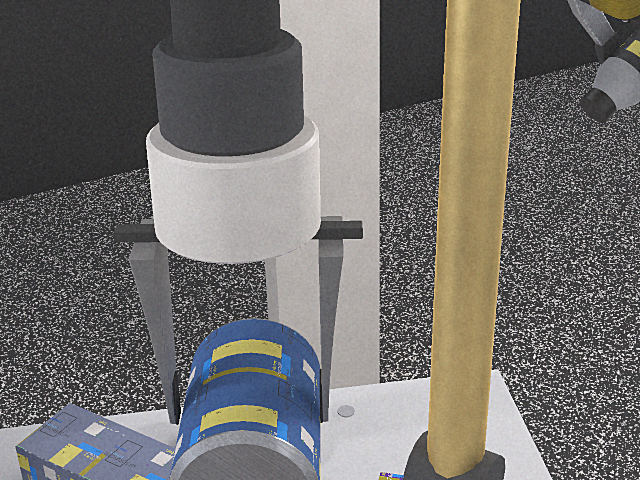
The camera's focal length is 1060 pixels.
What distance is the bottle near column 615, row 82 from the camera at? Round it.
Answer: 92 centimetres
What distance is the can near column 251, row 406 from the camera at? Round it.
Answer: 52 centimetres
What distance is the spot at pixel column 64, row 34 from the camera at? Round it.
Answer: 308 centimetres
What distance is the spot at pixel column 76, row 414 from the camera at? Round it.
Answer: 102 centimetres
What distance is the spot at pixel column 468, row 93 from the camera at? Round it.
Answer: 61 centimetres
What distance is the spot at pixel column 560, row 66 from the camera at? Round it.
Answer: 400 centimetres
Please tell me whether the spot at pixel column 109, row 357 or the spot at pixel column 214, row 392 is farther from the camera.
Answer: the spot at pixel column 109, row 357
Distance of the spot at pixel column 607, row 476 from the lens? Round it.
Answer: 213 centimetres
